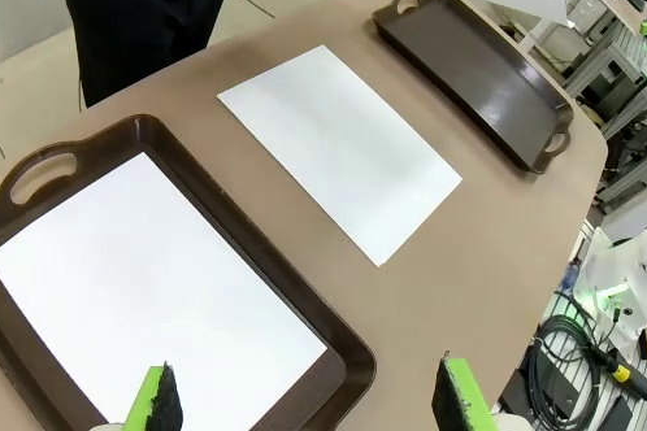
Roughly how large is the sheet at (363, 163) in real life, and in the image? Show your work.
Physical size: about 29.3 cm
Edge pixels: (274, 68), (420, 224)
Size in the image = sqrt((420 - 274)^2 + (224 - 68)^2) = 214 px
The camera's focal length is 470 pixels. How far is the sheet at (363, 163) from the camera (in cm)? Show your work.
Distance from the camera = focal length * physical size / size in the image = 470 * 29.3 / 214 = 64.4 cm
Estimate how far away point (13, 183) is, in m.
0.428
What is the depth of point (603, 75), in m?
2.311
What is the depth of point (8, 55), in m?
1.544
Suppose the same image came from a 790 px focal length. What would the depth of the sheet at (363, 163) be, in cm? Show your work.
Distance from the camera = focal length * physical size / size in the image = 790 * 29.3 / 214 = 108.2 cm
